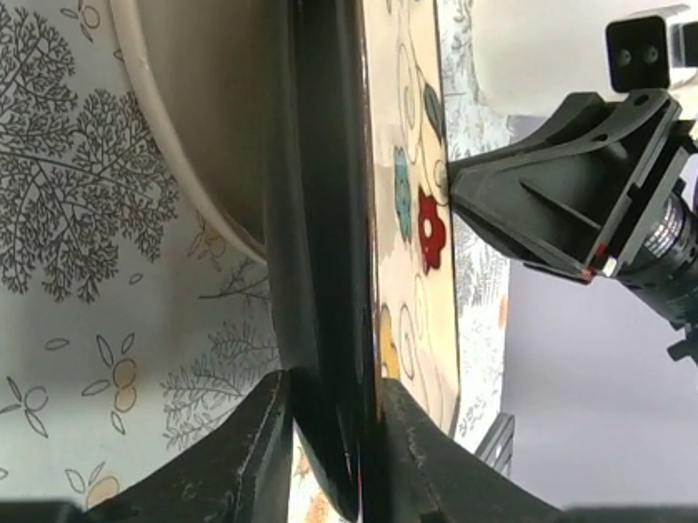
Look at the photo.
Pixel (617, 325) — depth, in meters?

approx. 0.717 m

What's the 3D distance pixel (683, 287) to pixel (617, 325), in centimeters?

approx. 36.8 cm

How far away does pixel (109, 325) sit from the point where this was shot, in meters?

approx. 0.185 m

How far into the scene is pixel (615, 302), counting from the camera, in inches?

approx. 28.0 in

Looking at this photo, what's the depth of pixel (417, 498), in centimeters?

approx. 7.9 cm

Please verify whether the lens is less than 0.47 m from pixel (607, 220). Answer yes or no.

yes

